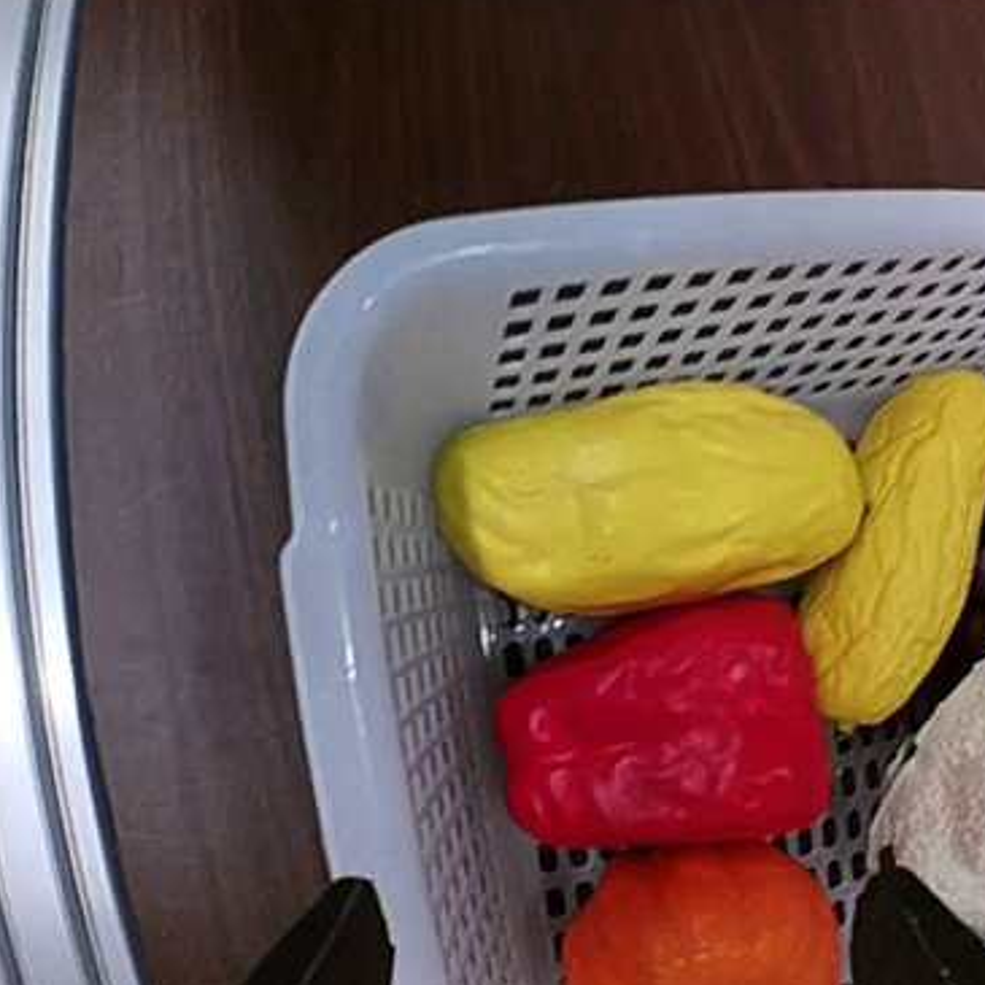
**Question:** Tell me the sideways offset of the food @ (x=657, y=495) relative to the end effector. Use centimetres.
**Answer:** Right 1.0 cm.

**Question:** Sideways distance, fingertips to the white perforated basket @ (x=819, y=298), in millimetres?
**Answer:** Right 53 mm.

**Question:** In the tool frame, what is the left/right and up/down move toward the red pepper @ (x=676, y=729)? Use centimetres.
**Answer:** Right 1.5 cm, down 6.5 cm.

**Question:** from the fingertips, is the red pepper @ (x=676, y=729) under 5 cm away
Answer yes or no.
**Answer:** No.

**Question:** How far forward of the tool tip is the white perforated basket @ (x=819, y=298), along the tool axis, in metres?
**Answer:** About 0.164 m.

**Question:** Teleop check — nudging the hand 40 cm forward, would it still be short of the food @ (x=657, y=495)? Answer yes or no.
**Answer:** No.

